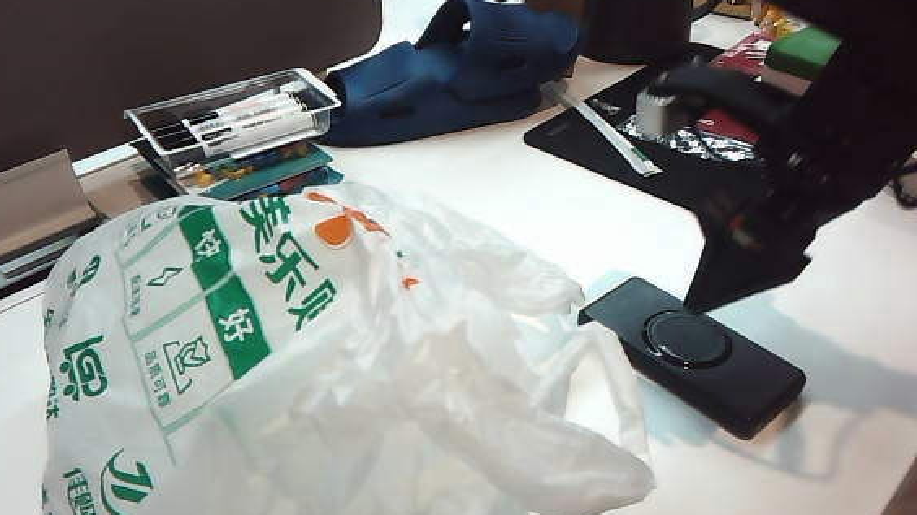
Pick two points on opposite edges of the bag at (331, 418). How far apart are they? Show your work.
Actual size ≈ 27.2 cm
Edges: (49, 441), (634, 394)
Apparent size = √((634 - 49)² + (441 - 394)²) = 587 px
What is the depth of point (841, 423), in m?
0.474
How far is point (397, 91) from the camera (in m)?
0.760
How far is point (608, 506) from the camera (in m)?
0.252
